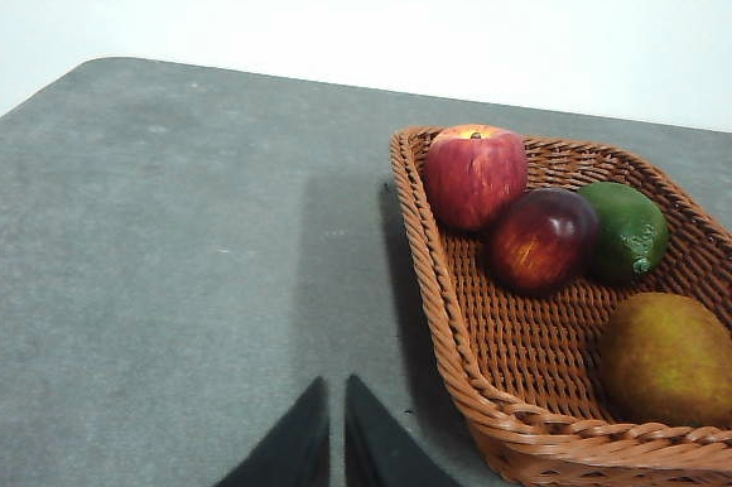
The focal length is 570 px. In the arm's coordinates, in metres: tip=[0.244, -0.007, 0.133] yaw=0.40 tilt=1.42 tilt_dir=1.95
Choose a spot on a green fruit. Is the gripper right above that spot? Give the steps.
Green fruit: at (632, 241)
Spot straight below the gripper: below the picture
Gap right in the picture ≈ 0.180 m
Gap up in the picture ≈ 0.207 m
Picture right, in the arm's axes = (cos(yaw), sin(yaw)) = (cos(0.40), sin(0.40)) = (0.921, 0.389)
Picture up, in the arm's axes = (-sin(yaw), cos(yaw)) = (-0.389, 0.921)
Move = gap right · picture right + gap up · picture up = 0.180 · (0.921, 0.389) + 0.207 · (-0.389, 0.921) = (0.085, 0.261) m
Goal = tip + move = (0.244, -0.007) + (0.085, 0.261) = (0.329, 0.254) m
Length of the move = √(0.085² + 0.261²) = 0.274 m
Lined up (within 0.02 m)? 0.274 ≥ 0.02, so no
